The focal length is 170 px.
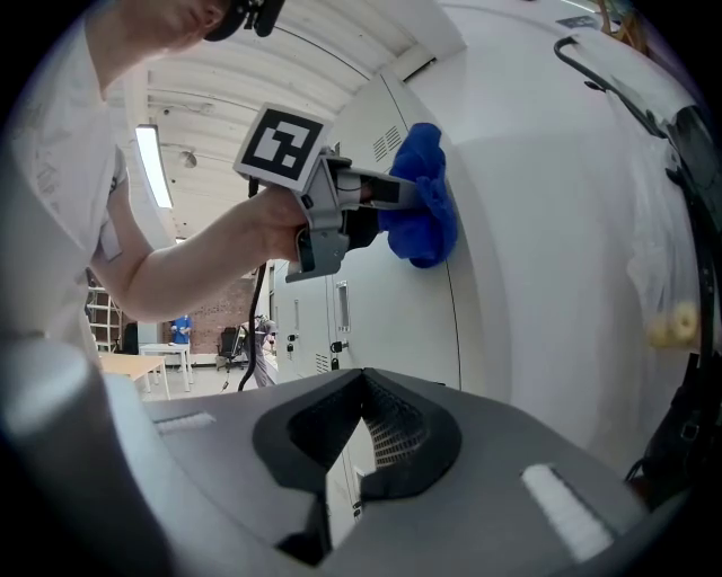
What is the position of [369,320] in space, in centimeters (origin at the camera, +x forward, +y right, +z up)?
(29.1, 1.1, -6.0)

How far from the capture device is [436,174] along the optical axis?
0.145 meters

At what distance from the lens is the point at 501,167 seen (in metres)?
0.142

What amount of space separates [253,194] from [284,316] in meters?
0.620

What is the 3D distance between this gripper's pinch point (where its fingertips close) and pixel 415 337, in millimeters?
140

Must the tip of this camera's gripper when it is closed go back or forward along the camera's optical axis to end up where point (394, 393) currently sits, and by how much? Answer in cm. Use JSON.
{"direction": "back", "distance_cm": 3.1}

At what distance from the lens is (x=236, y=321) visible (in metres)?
3.828

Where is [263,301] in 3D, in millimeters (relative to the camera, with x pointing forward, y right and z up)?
(3830, -2445, -383)

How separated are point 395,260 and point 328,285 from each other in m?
0.201

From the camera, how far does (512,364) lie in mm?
132

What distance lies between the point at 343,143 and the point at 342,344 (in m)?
0.542

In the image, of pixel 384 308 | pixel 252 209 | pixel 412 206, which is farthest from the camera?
pixel 384 308

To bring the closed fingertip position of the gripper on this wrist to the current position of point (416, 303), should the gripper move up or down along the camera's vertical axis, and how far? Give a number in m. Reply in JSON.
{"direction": "up", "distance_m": 0.029}

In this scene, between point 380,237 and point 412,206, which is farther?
point 380,237

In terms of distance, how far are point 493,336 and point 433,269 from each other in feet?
0.343

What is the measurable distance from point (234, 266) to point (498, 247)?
0.272 metres

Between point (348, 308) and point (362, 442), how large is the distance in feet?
0.956

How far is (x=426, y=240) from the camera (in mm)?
168

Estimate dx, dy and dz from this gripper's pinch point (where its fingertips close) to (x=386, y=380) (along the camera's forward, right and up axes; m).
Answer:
(-0.017, 0.020, -0.001)

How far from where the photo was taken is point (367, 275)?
0.303 metres

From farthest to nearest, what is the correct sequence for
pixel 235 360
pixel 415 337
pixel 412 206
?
pixel 235 360 > pixel 415 337 > pixel 412 206

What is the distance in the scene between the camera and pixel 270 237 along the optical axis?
0.149m

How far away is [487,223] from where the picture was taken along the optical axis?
15.9cm

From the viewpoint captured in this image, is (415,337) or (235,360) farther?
(235,360)

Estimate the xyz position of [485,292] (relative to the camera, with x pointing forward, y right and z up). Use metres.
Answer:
(0.159, 0.131, -0.007)

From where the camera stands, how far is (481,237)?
0.164 m
